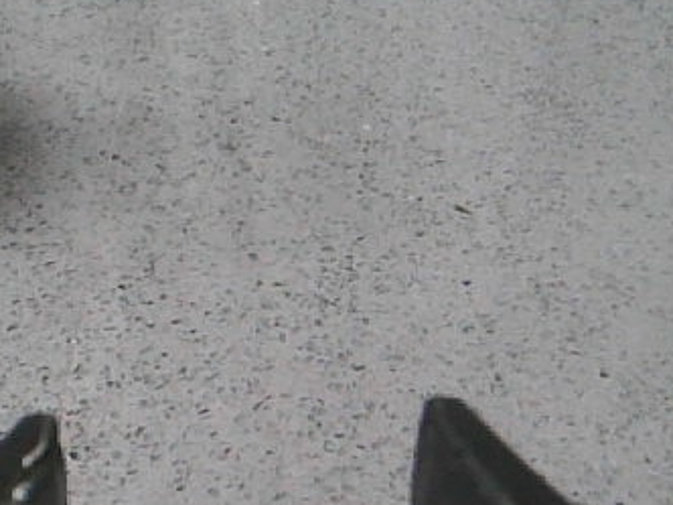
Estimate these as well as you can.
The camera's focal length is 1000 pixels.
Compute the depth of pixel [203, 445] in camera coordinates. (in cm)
approximately 26.9 cm

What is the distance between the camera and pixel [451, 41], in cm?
approximately 41.2 cm

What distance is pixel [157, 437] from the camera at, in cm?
approximately 27.0 cm

